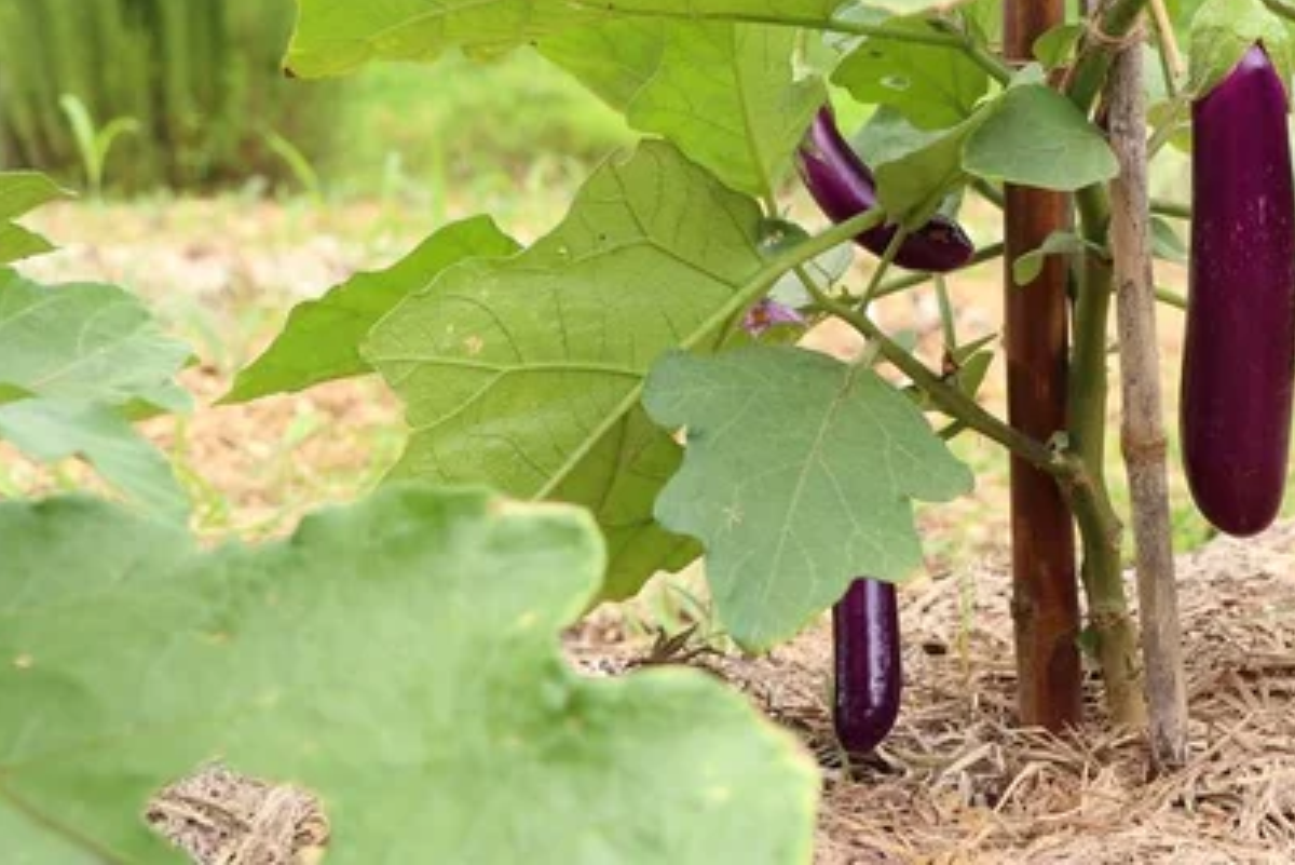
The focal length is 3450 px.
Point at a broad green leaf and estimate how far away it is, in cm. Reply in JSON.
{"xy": [574, 351], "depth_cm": 134.6}
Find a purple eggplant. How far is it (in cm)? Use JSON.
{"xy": [1241, 299], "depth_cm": 125.5}
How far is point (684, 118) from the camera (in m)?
1.375
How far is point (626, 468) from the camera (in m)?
1.370
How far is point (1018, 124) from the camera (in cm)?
124.1
